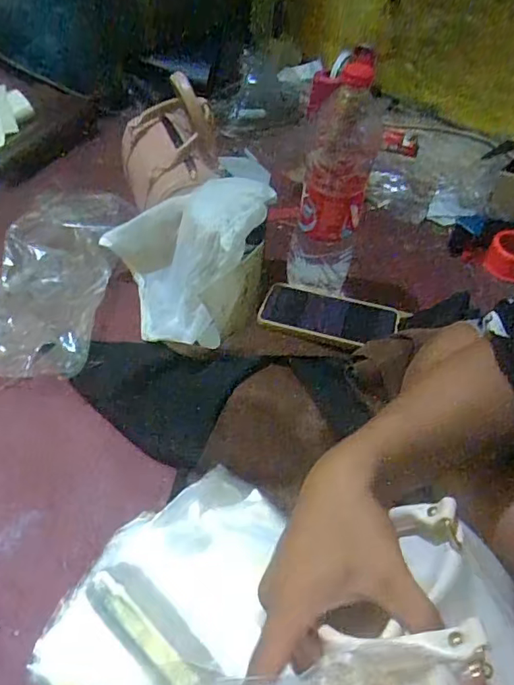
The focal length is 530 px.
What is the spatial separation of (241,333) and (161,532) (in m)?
0.249

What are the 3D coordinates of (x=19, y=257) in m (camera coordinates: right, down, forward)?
(-0.359, -0.129, 0.797)

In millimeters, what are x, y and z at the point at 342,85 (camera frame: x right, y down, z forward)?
(193, -581, 1194)

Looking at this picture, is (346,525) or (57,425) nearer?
(346,525)

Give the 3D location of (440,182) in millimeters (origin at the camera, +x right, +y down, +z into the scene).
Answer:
(338, -296, 973)

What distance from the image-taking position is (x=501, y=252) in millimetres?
850

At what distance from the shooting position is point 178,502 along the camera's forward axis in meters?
0.545

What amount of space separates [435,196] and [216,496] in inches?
26.89

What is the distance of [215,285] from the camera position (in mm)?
637

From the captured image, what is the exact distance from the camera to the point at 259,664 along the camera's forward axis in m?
0.296

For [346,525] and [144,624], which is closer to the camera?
[346,525]

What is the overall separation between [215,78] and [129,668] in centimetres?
121.5

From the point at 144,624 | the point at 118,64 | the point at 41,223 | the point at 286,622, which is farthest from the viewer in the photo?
the point at 118,64

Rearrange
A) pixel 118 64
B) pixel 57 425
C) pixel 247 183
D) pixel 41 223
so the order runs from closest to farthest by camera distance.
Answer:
pixel 57 425, pixel 247 183, pixel 41 223, pixel 118 64

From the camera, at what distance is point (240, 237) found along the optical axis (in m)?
0.630

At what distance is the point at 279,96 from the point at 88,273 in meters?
0.648

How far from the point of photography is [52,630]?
0.472m

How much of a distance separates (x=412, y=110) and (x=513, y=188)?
1.407 ft

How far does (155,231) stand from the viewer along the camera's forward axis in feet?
2.468

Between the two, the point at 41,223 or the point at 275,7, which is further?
the point at 275,7

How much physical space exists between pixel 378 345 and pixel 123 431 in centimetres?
31.3

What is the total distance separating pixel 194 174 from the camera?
2.481 ft

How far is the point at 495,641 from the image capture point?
13.00 inches
